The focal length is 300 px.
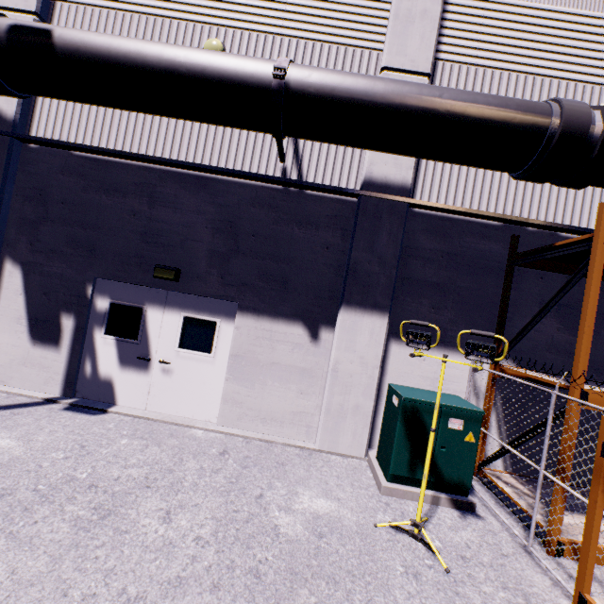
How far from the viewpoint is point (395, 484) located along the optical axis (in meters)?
4.80

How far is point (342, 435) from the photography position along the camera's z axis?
5.79m

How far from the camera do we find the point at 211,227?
6.14m

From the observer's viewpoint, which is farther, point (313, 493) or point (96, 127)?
point (96, 127)

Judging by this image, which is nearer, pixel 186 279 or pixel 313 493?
pixel 313 493

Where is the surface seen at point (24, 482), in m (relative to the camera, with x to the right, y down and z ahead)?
(-3.37, 2.19, 3.66)

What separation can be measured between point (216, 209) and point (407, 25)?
17.1ft

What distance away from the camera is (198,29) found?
6238 millimetres

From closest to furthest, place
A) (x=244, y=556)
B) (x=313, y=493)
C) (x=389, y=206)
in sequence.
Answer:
1. (x=244, y=556)
2. (x=313, y=493)
3. (x=389, y=206)

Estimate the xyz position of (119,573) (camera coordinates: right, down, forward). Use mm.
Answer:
(-1665, 2474, 2754)

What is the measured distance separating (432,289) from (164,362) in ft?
18.3

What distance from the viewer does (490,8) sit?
6.13 m

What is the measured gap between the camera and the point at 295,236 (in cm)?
611

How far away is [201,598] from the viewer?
2.66 metres

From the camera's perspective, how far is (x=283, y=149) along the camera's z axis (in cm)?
568

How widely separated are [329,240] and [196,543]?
16.6 ft

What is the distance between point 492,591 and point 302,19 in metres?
9.63

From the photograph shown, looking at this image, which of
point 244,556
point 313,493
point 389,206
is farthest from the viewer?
point 389,206

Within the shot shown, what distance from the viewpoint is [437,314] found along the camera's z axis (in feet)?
19.7

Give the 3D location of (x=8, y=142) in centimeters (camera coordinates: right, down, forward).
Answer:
(-588, -318, 604)

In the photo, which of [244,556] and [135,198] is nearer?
[244,556]

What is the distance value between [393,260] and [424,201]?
1.28 metres

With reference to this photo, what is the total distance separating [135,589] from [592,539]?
142 inches
